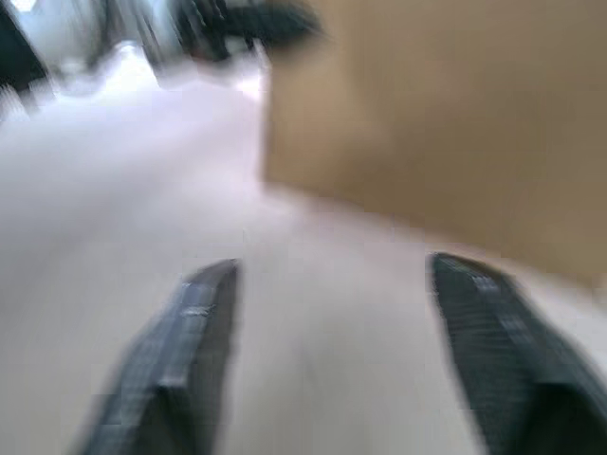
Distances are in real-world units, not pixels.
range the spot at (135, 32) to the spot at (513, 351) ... 28 cm
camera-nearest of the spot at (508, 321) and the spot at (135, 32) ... the spot at (508, 321)
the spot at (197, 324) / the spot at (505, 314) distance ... 6 cm
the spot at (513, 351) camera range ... 6 cm
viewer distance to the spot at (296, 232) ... 29 cm
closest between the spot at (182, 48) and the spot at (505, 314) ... the spot at (505, 314)
